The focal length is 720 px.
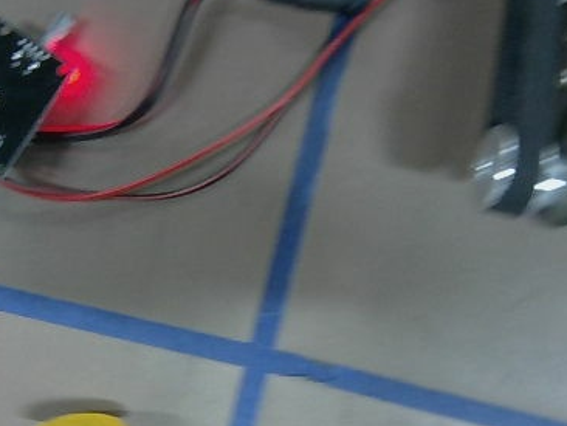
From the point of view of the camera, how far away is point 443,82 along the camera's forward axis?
0.29 metres

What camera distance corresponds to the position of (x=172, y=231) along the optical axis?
28.5 cm

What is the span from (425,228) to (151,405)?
132mm

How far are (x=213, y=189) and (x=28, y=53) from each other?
84 mm

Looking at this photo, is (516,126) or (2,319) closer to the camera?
(516,126)

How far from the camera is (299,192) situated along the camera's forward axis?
289mm

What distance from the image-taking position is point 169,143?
284mm

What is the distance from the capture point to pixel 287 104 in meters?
0.29

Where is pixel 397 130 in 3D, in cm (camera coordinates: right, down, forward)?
(4.5, -3.3, 29.2)

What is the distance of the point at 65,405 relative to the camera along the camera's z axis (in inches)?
11.14

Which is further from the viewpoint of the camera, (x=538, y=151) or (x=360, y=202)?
(x=360, y=202)

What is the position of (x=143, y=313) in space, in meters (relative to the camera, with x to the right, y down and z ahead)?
(-0.056, 0.040, 0.285)

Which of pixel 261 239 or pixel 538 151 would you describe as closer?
pixel 538 151

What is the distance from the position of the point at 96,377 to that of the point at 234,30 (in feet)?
0.49

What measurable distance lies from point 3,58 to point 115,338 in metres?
0.11

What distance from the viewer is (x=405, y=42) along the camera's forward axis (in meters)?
0.29

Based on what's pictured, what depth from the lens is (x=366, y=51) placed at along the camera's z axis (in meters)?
0.29

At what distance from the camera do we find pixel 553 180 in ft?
0.74

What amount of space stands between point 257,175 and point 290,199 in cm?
1.6

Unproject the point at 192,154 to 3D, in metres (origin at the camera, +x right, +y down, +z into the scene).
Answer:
(-0.036, -0.023, 0.285)

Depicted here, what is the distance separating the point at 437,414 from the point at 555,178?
0.394 ft
